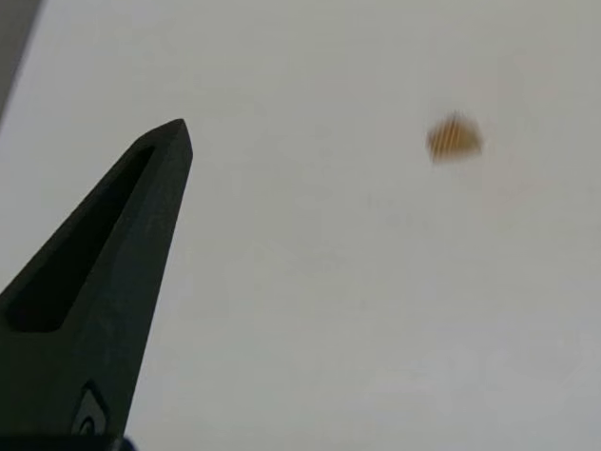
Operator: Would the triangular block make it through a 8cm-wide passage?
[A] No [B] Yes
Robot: B
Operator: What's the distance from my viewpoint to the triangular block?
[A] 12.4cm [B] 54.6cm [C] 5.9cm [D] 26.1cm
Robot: B
